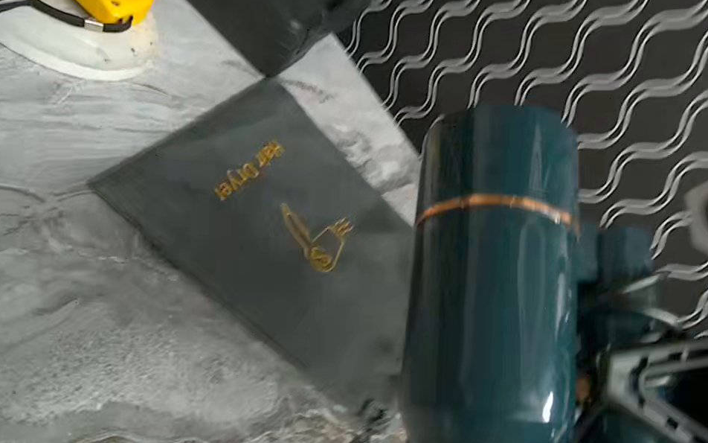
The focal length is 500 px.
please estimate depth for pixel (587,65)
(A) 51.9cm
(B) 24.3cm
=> A
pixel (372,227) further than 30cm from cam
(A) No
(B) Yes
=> B
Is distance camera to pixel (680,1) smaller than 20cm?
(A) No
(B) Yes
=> A
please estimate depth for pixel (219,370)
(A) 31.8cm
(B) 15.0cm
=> A
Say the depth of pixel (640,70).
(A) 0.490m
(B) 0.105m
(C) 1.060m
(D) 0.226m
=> A
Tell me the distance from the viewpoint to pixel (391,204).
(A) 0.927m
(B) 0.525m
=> B
